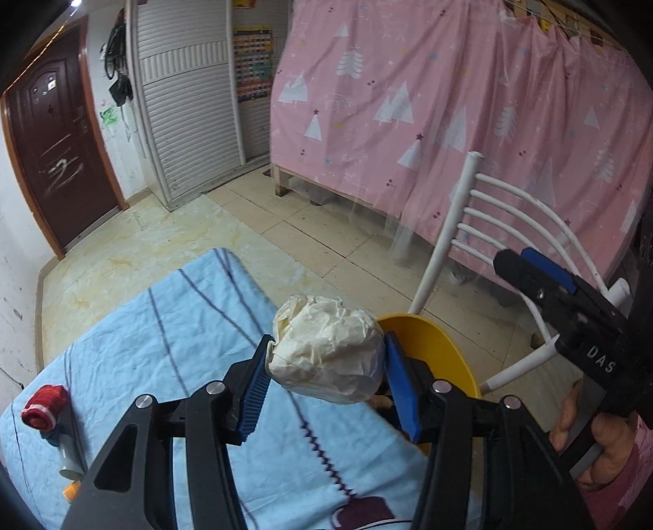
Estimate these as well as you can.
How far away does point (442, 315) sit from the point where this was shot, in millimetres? Around 1132 mm
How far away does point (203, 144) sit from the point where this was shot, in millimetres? Around 1537 mm
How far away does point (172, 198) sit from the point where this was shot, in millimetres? Around 1593 mm
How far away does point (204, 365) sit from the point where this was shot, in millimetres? Around 195 mm
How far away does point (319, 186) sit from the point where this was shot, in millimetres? Around 1526 mm
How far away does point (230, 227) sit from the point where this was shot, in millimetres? Around 1499 mm
